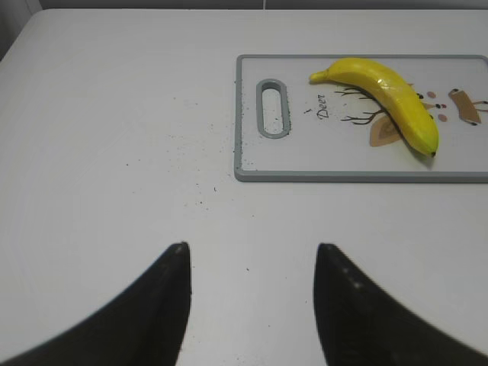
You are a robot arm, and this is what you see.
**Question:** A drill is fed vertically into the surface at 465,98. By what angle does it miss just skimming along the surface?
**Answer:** Approximately 89 degrees

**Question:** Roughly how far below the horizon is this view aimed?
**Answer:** Approximately 53 degrees

